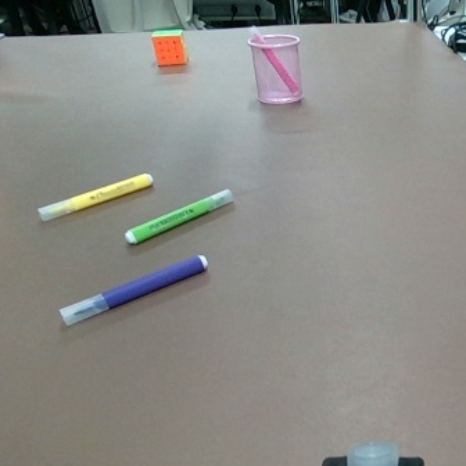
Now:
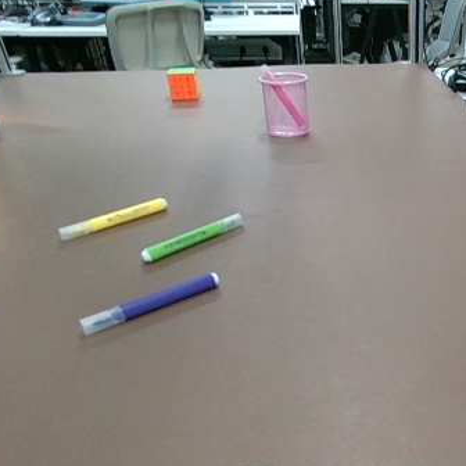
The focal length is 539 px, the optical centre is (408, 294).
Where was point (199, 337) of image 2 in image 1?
[186, 326]
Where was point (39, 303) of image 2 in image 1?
[18, 290]
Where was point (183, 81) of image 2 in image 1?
[170, 44]
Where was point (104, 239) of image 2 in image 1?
[87, 219]
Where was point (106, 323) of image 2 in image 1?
[87, 313]
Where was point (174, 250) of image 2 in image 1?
[160, 230]
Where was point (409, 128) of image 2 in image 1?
[408, 92]
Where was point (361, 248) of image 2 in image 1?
[358, 226]
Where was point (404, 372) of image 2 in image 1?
[404, 362]
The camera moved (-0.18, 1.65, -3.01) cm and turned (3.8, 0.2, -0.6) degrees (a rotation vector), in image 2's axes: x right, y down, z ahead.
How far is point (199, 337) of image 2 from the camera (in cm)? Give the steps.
Match in image 1: (186, 326)
Lens distortion: small
Corrected for the turn = (186, 326) rotated by (-3.8, -0.2, 0.6) degrees = (182, 360)
Shift in y = 360 - 337 = 23 px
Pixels from centre = 360 - 294 = 66 px
Depth = (focal length * move down - pixels from centre * move ahead) / shift = (539 * 1.65 - 66 * (-3.01)) / 23 = (889.35 - (-198.66)) / 23 = 1088.01 / 23 = 47.3 cm
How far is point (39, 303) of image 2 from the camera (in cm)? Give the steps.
Match in image 1: (18, 290)
Lens distortion: too large to triangulate
Estimated depth ≈ 52.4 cm
